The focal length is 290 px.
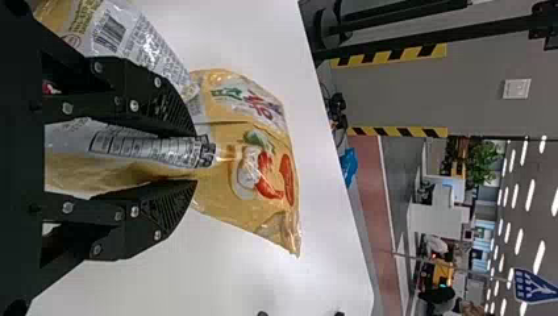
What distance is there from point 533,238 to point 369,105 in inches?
332.14

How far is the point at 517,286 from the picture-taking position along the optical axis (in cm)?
361.1

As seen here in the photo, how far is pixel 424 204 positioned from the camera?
20.024ft

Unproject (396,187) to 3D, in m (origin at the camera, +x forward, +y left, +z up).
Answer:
(4.561, -1.810, -0.493)

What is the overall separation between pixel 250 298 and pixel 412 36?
3.828 ft

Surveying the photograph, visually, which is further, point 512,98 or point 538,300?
point 538,300

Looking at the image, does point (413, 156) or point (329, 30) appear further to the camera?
point (413, 156)

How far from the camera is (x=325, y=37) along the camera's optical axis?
2061 mm

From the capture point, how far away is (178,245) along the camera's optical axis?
1.000ft

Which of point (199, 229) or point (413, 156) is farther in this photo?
point (413, 156)

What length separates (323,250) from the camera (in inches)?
23.98

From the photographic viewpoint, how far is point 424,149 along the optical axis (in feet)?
21.956

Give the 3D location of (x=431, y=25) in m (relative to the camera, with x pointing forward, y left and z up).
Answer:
(2.147, -1.116, 0.994)

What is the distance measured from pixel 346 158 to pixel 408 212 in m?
3.989

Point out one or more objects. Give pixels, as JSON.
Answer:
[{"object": "bag", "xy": [259, 163]}]

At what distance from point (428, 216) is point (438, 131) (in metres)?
4.079

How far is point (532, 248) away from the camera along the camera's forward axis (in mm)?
7682

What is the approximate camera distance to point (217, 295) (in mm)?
361
